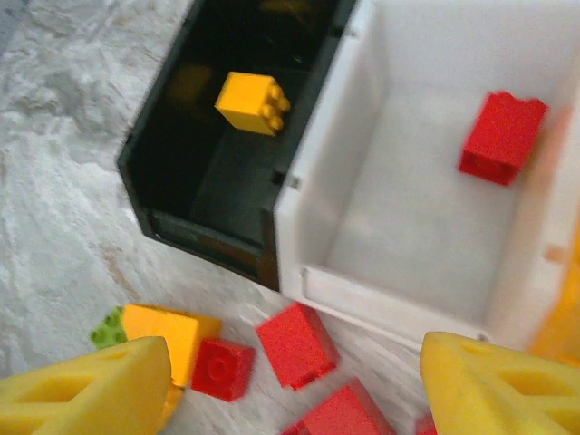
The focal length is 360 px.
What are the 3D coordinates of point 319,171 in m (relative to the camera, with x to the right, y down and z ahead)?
(0.015, -0.024, 0.183)

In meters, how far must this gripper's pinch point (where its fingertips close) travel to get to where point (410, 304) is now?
0.100

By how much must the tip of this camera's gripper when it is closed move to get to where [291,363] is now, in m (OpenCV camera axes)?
(-0.001, 0.047, 0.107)

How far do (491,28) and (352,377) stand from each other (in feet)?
0.691

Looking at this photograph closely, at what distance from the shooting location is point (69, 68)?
0.408 meters

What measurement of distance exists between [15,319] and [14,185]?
149 millimetres

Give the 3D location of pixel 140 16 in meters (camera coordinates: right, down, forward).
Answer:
(-0.167, -0.223, 0.388)

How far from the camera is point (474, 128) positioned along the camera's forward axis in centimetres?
19.8

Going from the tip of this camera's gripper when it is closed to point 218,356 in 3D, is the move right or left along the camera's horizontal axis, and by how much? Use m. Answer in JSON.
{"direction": "left", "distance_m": 0.048}

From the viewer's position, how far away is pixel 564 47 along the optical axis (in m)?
0.175

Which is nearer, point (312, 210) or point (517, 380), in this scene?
point (517, 380)

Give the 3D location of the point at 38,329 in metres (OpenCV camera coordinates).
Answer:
(-0.227, 0.100, 0.315)

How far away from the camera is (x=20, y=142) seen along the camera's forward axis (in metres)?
0.401

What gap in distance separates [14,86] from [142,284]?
0.346 metres

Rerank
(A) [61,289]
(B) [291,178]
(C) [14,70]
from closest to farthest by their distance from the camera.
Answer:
(B) [291,178], (A) [61,289], (C) [14,70]

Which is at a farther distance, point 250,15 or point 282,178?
point 250,15

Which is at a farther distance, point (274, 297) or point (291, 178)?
point (274, 297)

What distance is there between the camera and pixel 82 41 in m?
0.414

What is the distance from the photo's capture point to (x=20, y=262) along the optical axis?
1.137 feet

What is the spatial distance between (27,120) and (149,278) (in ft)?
0.915

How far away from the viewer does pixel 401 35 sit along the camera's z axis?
21.0 centimetres

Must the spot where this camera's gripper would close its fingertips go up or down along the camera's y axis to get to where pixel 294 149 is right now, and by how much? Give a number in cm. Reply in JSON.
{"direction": "up", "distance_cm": 7.1}

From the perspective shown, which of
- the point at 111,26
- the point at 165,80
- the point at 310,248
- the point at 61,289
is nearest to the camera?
the point at 310,248

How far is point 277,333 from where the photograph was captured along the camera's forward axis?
0.682 ft

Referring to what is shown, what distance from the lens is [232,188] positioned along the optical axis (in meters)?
0.280

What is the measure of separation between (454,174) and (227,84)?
0.175 metres

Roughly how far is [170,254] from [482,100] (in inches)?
10.02
